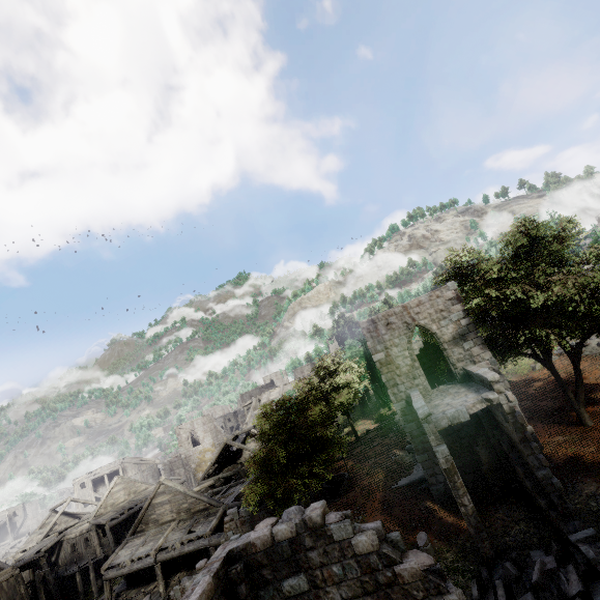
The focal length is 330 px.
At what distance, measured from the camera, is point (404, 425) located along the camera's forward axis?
61.2ft

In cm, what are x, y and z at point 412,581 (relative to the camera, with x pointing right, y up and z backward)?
(281, -699, -831)

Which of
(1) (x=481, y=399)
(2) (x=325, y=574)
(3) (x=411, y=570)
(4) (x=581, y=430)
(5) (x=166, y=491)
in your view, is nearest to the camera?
(3) (x=411, y=570)

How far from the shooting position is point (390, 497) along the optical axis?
1954cm

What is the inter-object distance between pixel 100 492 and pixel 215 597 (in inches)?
2580

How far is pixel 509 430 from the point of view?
1416cm

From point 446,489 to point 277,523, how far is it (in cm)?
1231

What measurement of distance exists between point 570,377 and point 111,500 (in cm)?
4784

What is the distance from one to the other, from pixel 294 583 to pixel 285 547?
33.5 inches

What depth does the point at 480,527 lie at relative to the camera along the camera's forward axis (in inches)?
511

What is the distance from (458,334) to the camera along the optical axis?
18466 mm

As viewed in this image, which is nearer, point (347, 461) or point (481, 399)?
point (481, 399)

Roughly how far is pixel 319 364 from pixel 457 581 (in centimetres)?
1873

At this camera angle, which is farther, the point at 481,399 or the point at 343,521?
the point at 481,399

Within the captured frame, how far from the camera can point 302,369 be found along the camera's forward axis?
78.5 meters

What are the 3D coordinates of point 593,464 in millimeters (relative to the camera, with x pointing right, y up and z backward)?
(13658, -7715, -15109)

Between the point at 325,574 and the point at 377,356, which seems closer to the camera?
the point at 325,574

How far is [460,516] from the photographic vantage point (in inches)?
639

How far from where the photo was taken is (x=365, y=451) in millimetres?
27482

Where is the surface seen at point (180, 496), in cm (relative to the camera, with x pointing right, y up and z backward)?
(-876, -1468, -2547)

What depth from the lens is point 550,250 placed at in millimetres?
16950

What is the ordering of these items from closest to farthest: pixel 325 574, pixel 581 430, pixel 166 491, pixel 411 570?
pixel 411 570 < pixel 325 574 < pixel 581 430 < pixel 166 491

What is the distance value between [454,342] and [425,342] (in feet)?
19.1
